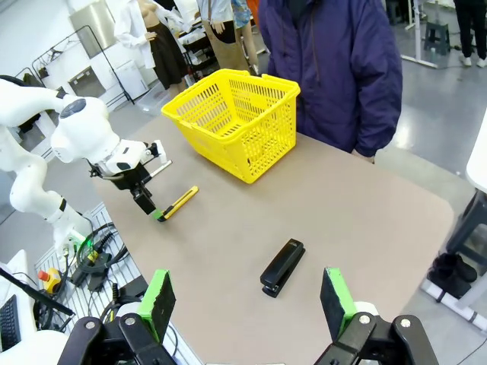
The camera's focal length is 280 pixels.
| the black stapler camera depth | 50.0 centimeters |
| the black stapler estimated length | 11.8 centimeters |
